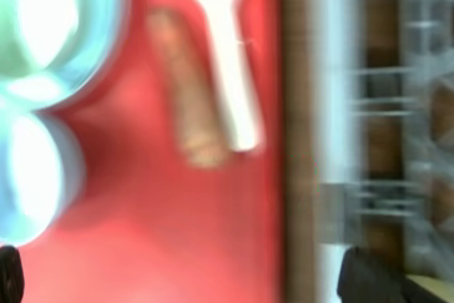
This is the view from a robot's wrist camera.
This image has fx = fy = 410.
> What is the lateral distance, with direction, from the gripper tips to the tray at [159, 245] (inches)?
left by 0.8 in
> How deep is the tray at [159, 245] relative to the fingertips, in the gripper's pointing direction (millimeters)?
about 191 mm
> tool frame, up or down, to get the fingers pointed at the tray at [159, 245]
down
